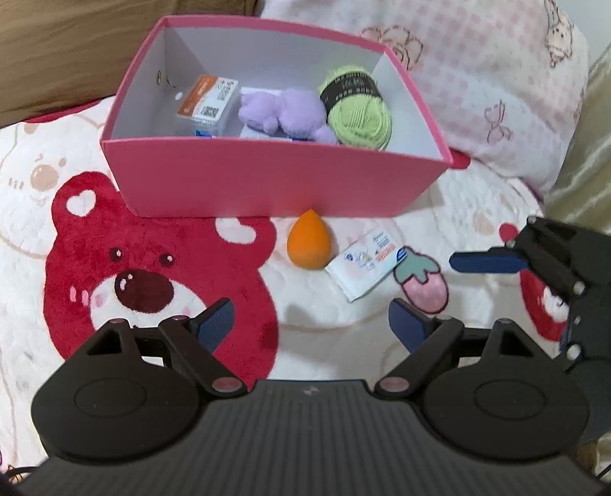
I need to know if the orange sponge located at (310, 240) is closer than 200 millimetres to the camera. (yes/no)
No.
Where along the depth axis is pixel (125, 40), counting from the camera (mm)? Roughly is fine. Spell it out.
Two hundred twenty-seven millimetres.
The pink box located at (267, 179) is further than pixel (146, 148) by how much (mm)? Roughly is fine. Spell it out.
Fifty-nine millimetres.
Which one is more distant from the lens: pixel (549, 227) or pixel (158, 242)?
Pixel (158, 242).
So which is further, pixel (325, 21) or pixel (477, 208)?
Pixel (477, 208).
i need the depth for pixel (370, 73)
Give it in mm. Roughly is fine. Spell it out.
Three hundred forty-two millimetres.
